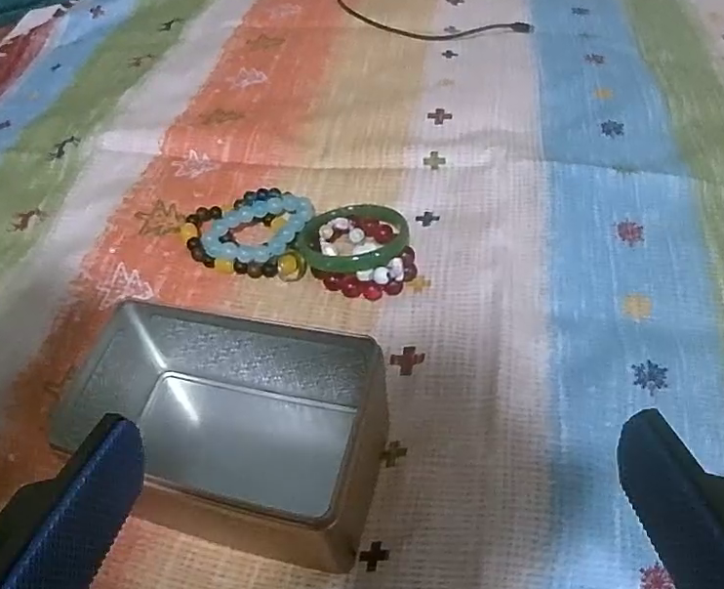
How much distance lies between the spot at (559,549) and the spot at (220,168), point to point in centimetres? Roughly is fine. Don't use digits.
thirty-six centimetres
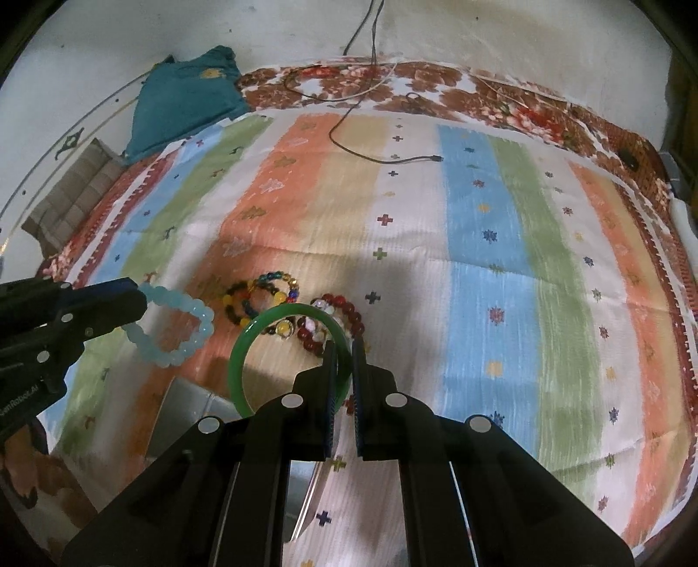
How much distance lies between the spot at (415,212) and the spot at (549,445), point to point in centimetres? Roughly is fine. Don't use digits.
thirty-three centimetres
